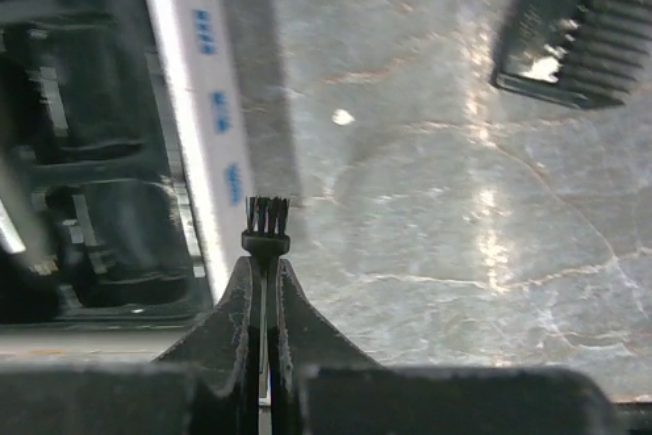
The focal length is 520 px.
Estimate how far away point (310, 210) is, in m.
0.236
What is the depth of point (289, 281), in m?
0.124
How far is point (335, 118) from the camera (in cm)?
22.0
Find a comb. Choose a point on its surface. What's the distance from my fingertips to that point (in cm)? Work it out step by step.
Where the fingertips would meet: pixel (267, 271), depth ≈ 14.9 cm
Comb: pixel (581, 26), depth ≈ 18.3 cm
Ahead = object depth − fingertip depth = 18.3 − 14.9 = 3.4 cm
Right of the fingertips ≈ 11.2 cm
Down from the fingertips ≈ -8.3 cm
Total distance = √(ahead² + right² + down²) = √(3.4² + 11.2² + (-8.3)²) = 14.3 cm
